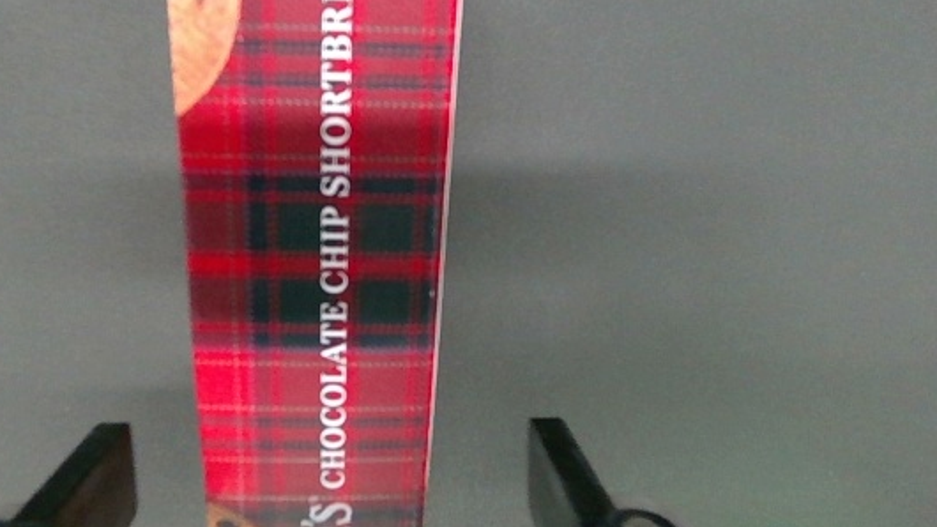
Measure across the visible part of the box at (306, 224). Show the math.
Real size ~ 4.2 cm
Edges: (186, 224), (444, 224)
Apparent size = 444 - 186 = 258 px
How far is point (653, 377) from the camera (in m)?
0.229
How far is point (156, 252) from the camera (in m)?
0.209
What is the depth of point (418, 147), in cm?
10.9
